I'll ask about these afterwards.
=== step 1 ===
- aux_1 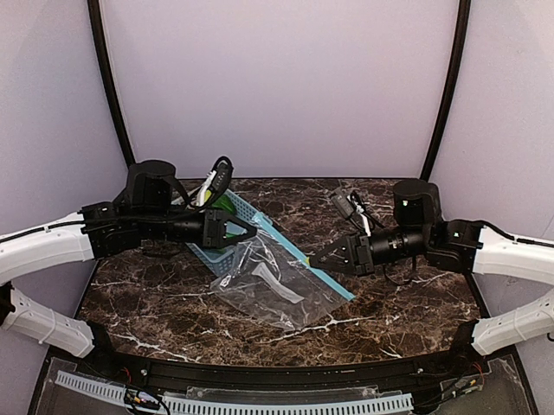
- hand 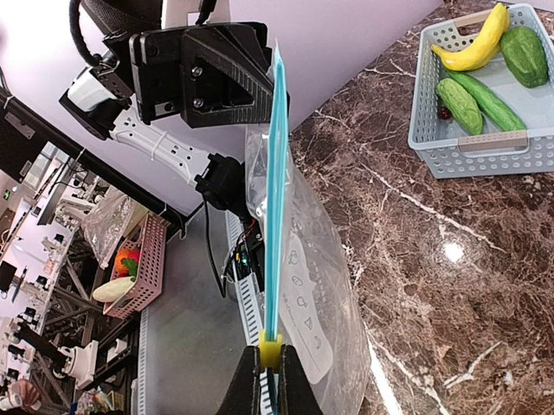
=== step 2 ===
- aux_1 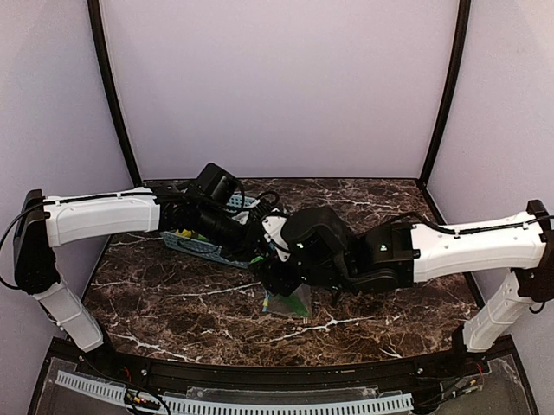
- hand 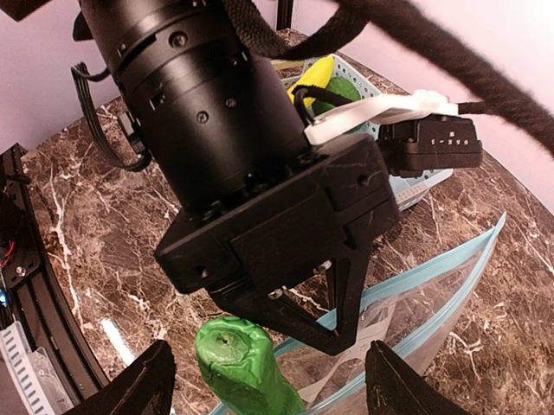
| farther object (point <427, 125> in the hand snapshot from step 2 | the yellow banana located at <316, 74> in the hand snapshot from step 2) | the yellow banana located at <316, 74> in the hand snapshot from step 2 |
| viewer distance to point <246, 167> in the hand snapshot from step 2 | 3.5 inches |
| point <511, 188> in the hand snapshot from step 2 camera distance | 16.9 inches |
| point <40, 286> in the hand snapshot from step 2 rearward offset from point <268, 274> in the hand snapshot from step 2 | 8.8 inches |
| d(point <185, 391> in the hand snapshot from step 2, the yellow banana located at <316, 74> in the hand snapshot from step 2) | 17.3 inches |
